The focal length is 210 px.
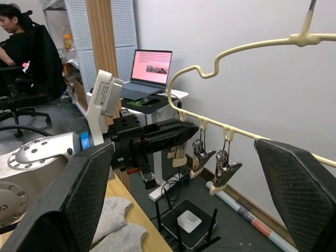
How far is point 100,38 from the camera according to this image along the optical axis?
1.376 ft

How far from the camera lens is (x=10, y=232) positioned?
1.205ft

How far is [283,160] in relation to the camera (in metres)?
0.082

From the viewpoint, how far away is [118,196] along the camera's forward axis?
0.451m

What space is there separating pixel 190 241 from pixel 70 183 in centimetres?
108.4

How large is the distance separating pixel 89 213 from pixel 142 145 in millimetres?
145

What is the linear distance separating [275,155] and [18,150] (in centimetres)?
23.0

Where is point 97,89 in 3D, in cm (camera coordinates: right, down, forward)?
(-6.7, -3.4, 19.6)

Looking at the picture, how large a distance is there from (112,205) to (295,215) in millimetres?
396

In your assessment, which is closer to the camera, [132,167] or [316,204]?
[316,204]

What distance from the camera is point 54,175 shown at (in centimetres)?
19.4

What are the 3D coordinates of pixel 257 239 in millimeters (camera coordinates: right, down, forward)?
(446, 577, 1016)

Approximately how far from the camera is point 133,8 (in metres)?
1.510

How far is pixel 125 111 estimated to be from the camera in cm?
25.3

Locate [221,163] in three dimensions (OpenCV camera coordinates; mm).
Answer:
(57, 42, 220)

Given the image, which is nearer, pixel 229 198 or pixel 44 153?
pixel 44 153

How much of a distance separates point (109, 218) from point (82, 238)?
346 mm

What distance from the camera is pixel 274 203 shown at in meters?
0.091

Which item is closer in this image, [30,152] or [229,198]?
[30,152]

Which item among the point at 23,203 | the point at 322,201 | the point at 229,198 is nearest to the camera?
the point at 322,201

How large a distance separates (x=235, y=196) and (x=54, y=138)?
1.129 meters

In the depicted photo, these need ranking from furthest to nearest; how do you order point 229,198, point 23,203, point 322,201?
point 229,198 → point 23,203 → point 322,201

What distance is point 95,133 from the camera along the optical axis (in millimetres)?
208
